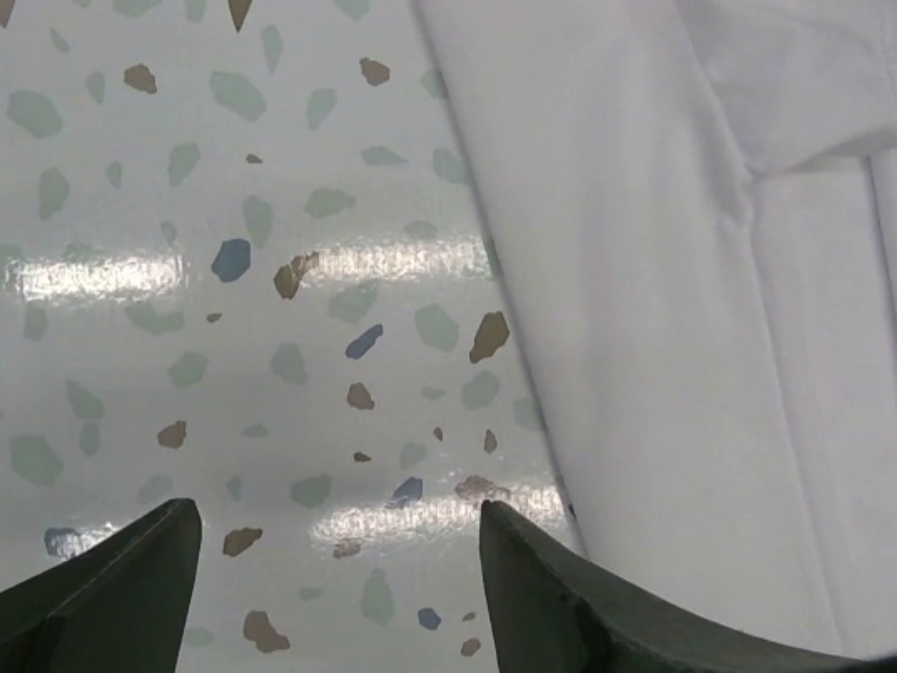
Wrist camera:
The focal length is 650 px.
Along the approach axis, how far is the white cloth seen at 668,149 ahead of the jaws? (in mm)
151 millimeters from the fingertips.
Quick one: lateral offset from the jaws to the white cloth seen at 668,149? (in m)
It comes to 0.120 meters to the right.
